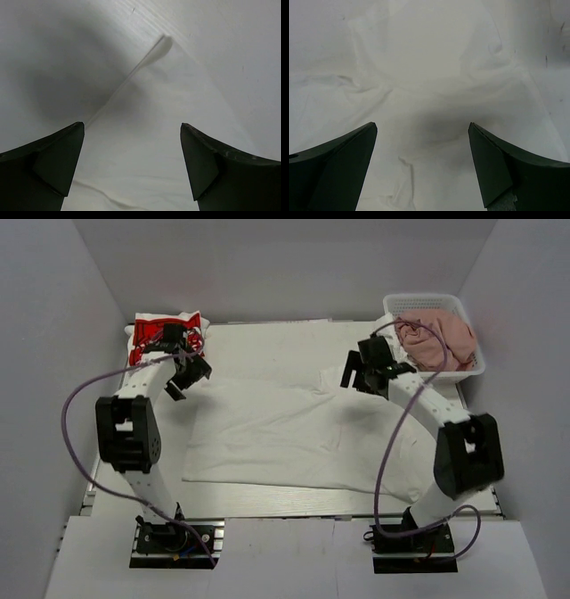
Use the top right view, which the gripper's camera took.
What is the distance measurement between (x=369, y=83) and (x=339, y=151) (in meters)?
0.176

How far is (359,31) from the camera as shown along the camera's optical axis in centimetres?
23.6

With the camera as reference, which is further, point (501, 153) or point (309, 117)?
point (309, 117)

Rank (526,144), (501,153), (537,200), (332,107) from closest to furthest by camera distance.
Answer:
(537,200), (501,153), (526,144), (332,107)

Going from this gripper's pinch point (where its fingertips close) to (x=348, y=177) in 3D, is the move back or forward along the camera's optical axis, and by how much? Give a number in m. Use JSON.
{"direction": "back", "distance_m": 0.050}

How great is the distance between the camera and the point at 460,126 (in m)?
0.246

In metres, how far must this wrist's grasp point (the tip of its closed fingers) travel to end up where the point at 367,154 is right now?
0.049

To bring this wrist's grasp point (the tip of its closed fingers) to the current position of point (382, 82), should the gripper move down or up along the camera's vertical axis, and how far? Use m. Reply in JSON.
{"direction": "up", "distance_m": 0.053}

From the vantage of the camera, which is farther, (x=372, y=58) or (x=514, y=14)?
(x=372, y=58)

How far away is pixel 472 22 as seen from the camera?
218 mm

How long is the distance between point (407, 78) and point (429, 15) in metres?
0.087

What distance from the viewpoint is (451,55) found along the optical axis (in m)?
0.229

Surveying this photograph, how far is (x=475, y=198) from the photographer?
265 millimetres

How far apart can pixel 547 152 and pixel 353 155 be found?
25.4 cm

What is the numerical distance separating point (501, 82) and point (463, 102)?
0.057 m

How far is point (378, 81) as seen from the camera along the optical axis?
247 millimetres

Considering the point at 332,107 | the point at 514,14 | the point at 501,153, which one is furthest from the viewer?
the point at 332,107

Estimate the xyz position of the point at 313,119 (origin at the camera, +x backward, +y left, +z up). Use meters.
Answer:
(-0.270, 0.185, -0.018)

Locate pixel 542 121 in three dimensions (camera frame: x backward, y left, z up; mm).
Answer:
(-231, -154, -18)

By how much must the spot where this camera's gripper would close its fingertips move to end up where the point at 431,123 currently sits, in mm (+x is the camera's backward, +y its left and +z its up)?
(-100, -8, -5)

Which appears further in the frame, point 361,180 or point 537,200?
point 361,180

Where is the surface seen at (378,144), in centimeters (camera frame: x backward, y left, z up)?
(-26.6, 7.9, -5.6)

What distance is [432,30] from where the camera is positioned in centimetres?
22.6

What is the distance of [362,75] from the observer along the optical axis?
0.812 ft

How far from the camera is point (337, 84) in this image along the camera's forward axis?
0.255m

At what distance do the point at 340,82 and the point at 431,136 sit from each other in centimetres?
15.6

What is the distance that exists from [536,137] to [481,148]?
164mm
